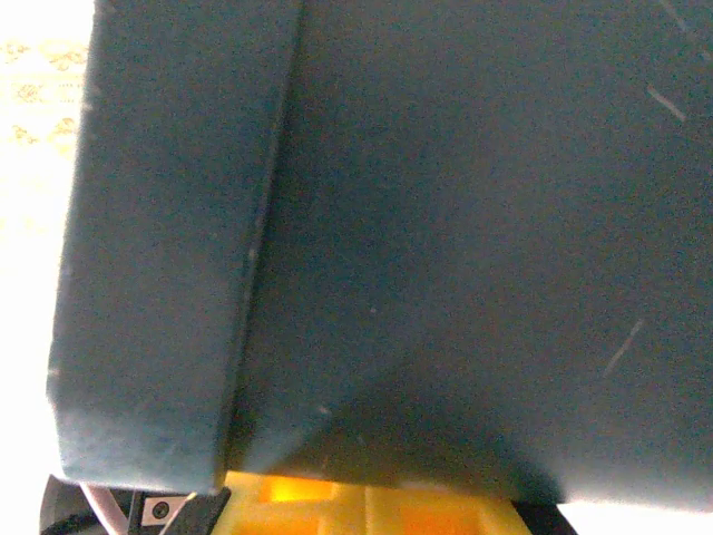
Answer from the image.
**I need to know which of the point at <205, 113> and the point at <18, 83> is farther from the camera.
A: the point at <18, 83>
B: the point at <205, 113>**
A

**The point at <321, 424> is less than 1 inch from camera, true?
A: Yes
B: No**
B

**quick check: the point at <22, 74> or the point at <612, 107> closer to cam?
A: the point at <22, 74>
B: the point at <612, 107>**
B

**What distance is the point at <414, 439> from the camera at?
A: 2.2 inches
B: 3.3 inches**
A

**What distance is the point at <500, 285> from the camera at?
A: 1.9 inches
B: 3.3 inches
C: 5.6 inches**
A

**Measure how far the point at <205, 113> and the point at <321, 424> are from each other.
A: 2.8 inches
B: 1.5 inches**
B

